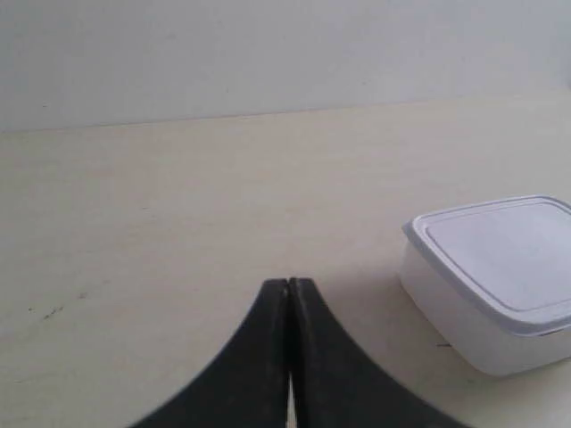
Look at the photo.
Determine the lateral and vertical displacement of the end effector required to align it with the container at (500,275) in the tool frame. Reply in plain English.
It's 6.3 inches to the right and 4.0 inches down.
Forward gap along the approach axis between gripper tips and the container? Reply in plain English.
About 7.4 inches, forward only.
